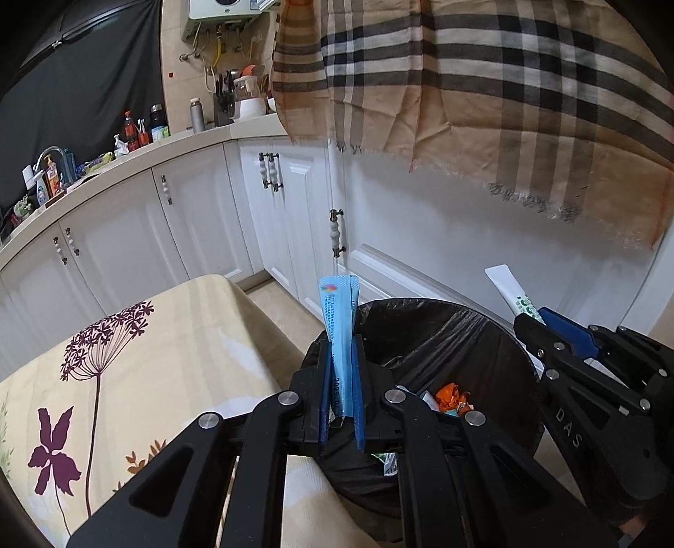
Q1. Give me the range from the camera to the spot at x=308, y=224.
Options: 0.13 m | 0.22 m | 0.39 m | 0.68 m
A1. 0.68 m

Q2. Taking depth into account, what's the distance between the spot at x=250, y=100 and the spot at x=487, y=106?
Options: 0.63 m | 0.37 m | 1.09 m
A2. 1.09 m

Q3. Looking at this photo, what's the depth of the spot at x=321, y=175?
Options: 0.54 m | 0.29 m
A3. 0.54 m

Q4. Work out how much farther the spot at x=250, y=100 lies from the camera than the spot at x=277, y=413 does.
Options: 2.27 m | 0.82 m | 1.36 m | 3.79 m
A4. 0.82 m

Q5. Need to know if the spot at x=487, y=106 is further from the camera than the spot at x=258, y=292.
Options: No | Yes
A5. No

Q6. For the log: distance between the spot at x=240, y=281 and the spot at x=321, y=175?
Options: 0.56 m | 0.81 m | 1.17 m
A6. 0.81 m

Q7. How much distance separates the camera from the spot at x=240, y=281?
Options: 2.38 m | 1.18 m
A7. 1.18 m

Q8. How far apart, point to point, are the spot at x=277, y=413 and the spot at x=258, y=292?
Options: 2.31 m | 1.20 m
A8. 1.20 m

